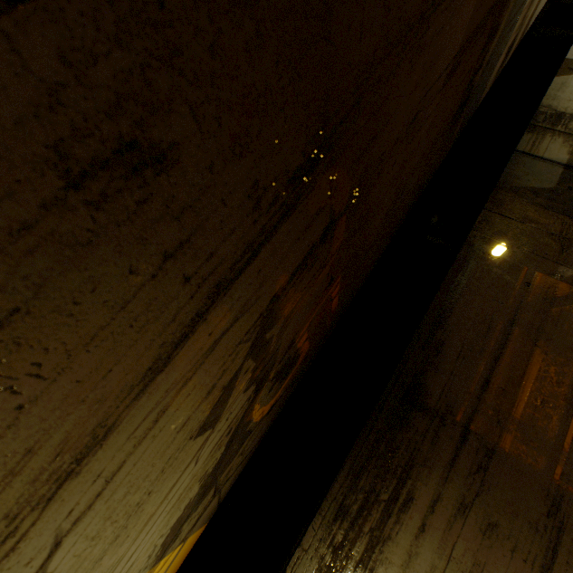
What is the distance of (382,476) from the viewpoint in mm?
1907

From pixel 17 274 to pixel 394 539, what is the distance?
7.67 ft

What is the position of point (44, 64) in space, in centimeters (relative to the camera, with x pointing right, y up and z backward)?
(-18, 16, -21)

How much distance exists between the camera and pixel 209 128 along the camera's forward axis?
0.36 meters

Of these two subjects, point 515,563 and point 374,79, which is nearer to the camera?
point 374,79

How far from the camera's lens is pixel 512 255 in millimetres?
2445

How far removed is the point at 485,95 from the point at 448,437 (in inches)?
131

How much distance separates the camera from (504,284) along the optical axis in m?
2.35

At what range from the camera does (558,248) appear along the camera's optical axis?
2.42m

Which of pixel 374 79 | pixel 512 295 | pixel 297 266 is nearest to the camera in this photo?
pixel 374 79

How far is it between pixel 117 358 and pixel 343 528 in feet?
6.80

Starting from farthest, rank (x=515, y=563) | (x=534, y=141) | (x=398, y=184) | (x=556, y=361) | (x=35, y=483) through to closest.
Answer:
(x=534, y=141) > (x=556, y=361) > (x=515, y=563) > (x=398, y=184) > (x=35, y=483)

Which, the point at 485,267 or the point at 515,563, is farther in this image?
the point at 485,267

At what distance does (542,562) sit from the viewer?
1.65 m

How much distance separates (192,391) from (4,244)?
52 cm

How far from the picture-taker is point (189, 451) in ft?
2.83

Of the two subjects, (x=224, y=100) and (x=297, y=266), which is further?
(x=297, y=266)

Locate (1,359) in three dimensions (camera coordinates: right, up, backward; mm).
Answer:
(-282, -72, -287)

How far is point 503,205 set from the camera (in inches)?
105

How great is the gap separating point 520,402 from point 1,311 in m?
2.65

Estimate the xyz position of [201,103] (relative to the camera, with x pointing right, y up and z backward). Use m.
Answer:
(-0.10, 0.21, -0.33)

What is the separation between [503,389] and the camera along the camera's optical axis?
2033 mm

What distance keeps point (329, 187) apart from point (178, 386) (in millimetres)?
600
